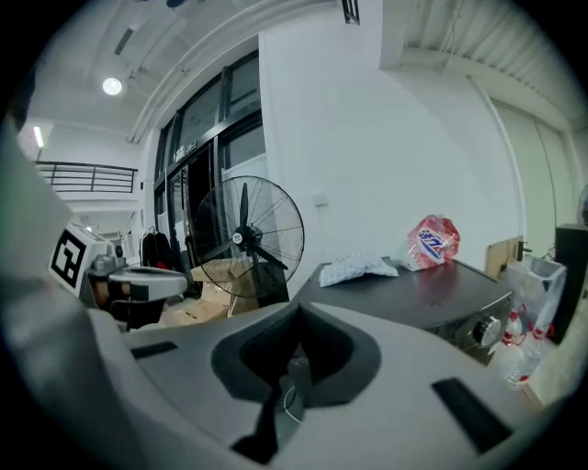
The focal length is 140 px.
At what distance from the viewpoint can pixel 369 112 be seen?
791 millimetres

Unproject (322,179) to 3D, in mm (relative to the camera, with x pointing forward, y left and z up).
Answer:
(973, -181, 399)

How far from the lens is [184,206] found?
1.976 m

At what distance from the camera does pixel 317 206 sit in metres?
1.005

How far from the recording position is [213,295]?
1192mm

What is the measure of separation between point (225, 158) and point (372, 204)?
200.9 centimetres

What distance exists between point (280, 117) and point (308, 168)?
58.8 cm

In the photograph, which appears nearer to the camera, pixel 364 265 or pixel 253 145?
pixel 364 265

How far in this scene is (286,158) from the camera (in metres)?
1.048

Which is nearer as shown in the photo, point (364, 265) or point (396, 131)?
point (364, 265)

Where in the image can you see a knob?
(484, 330)

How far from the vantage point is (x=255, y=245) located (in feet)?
2.775

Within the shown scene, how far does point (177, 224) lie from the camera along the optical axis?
7.021ft

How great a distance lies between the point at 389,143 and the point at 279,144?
2.808 feet

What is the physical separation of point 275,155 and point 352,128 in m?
0.647

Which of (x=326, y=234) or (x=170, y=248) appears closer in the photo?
(x=326, y=234)

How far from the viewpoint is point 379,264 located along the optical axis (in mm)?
456

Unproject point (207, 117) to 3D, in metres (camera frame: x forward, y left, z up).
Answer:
(1.874, 1.714, 2.183)
